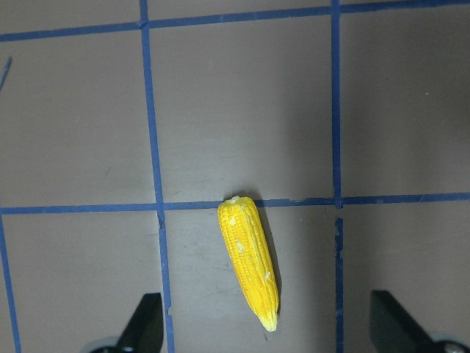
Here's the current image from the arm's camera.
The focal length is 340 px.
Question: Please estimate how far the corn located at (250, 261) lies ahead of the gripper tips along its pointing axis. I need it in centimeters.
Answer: About 24.4 centimetres.

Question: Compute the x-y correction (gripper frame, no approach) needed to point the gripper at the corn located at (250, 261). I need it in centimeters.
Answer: 0.1 centimetres to the right, then 7.1 centimetres down.

